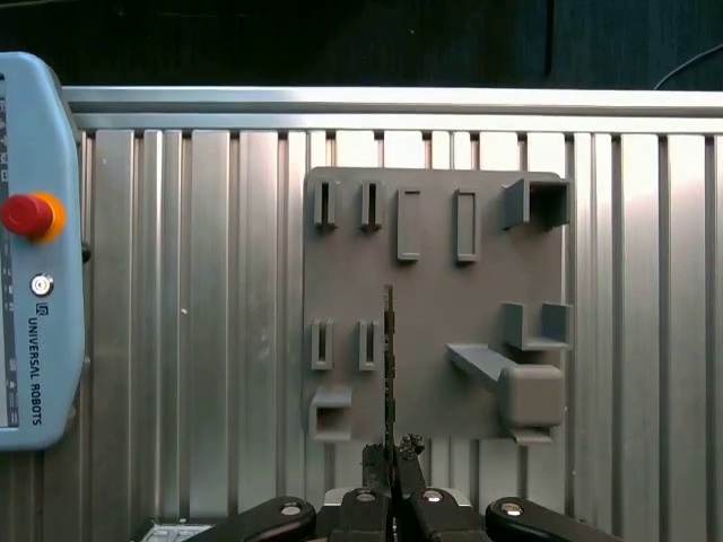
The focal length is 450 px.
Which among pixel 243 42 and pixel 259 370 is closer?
pixel 259 370

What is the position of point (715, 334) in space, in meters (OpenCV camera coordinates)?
(0.295, 0.048, 0.368)

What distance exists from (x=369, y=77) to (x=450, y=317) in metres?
0.947

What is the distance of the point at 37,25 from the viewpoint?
1.106 meters

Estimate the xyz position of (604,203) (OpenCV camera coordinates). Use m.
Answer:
(0.202, -0.061, 0.367)

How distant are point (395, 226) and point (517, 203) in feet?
0.306

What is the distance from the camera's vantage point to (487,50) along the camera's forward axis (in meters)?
1.144

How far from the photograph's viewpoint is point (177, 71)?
1118 millimetres

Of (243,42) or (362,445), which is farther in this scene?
(243,42)

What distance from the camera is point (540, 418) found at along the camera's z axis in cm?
22.0

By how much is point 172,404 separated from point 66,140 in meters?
0.216

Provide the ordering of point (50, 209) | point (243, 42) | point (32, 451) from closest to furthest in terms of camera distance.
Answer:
point (50, 209)
point (32, 451)
point (243, 42)

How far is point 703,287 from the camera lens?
368mm

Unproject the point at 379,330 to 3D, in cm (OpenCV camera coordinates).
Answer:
(1.4, 4.0, 33.7)

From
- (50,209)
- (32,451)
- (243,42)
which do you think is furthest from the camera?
(243,42)

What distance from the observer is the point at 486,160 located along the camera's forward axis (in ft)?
1.198

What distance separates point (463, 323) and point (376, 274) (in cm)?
7.9

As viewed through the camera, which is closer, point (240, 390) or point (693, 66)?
point (240, 390)

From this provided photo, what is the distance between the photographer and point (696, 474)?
36.6 centimetres

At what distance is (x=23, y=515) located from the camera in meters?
0.356

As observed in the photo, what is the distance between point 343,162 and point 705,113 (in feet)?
1.004

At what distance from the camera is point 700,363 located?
1.204 feet

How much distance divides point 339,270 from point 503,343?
5.63 inches
